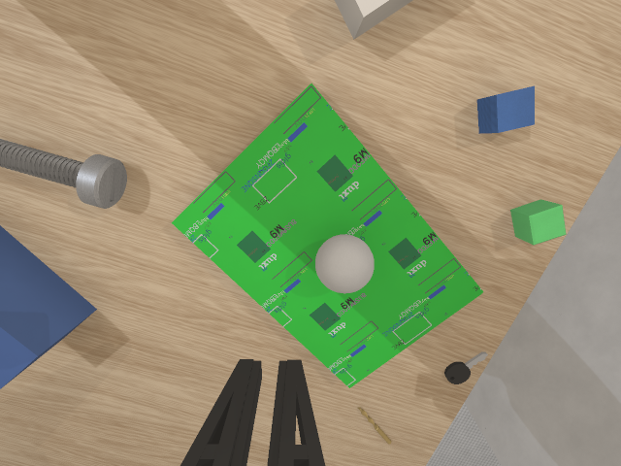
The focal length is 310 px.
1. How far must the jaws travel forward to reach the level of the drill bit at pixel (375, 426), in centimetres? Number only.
15.4
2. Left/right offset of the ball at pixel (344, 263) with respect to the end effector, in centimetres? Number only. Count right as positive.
3.6
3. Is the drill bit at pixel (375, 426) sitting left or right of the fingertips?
right
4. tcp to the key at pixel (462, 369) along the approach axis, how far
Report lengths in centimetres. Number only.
15.7
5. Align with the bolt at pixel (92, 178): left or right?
left
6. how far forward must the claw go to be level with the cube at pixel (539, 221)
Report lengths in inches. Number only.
5.6
